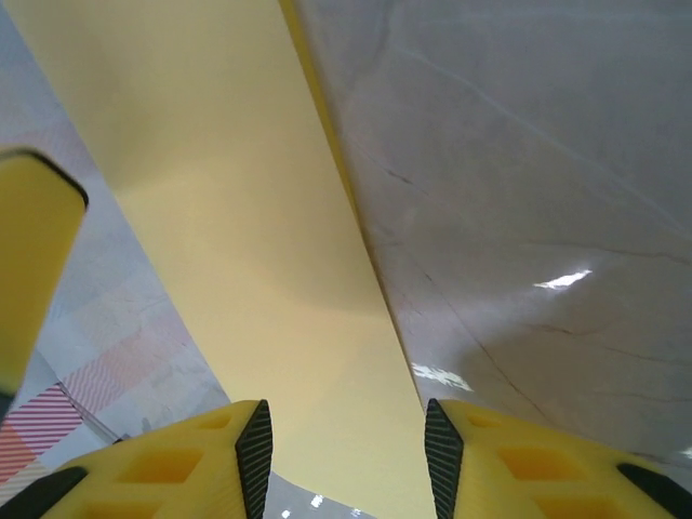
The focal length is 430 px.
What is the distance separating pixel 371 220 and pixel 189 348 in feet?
0.454

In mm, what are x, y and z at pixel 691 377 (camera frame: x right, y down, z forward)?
(52, 17, 63)

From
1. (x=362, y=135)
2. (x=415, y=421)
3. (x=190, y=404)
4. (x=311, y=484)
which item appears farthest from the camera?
(x=190, y=404)

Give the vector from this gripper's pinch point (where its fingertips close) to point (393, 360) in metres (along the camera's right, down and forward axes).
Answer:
(0.011, -0.011, 0.011)

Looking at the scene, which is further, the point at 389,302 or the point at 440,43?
the point at 389,302

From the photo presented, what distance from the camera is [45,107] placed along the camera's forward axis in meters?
0.157

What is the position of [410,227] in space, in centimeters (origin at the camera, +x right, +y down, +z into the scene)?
(1.3, -0.6, 8.1)

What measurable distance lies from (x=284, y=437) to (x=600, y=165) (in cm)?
15.6

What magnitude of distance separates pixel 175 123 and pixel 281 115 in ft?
0.129

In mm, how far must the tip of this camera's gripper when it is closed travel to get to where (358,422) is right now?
41

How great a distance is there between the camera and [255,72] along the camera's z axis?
0.084 meters

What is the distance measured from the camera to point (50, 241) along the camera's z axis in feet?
0.263

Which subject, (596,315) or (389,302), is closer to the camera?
(596,315)

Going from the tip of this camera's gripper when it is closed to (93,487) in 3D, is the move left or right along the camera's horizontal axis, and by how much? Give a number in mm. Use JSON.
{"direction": "left", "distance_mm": 36}

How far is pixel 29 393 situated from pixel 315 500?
63.0 centimetres

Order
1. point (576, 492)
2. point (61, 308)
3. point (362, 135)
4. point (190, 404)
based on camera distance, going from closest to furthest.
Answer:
point (576, 492) < point (362, 135) < point (190, 404) < point (61, 308)

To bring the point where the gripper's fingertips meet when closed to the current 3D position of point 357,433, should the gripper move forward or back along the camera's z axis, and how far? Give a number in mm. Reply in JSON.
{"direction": "forward", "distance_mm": 41}

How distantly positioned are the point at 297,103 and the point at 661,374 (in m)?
0.077

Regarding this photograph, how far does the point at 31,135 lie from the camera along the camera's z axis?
0.180 m

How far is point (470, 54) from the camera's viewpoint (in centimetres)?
5.9

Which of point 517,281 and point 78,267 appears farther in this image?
point 78,267

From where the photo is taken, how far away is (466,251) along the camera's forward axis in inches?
2.98

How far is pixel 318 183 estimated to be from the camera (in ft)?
0.293

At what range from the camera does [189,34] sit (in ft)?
0.295

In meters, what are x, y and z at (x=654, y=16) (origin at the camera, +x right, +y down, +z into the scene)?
(0.034, -0.027, 0.046)

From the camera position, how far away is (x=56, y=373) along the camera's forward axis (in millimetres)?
577

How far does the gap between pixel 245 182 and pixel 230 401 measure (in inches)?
4.94
